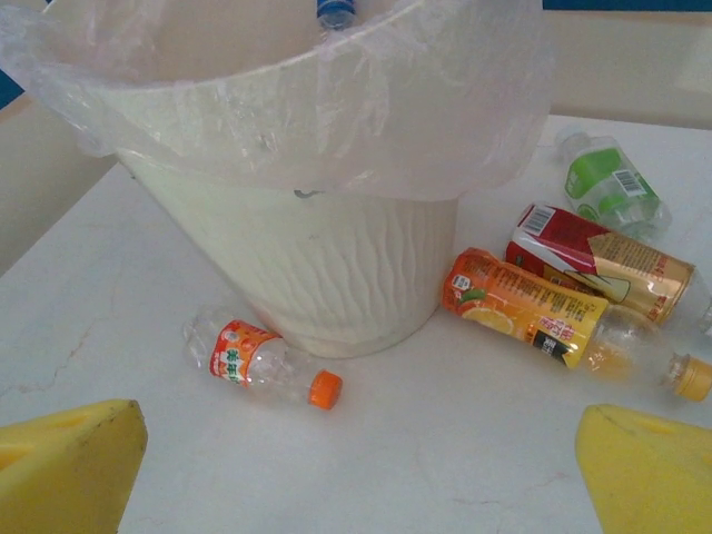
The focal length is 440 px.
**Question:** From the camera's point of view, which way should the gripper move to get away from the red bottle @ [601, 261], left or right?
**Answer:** left

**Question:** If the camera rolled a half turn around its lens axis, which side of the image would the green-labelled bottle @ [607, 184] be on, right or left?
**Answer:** left

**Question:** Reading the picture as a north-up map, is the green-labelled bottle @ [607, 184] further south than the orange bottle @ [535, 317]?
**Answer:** no

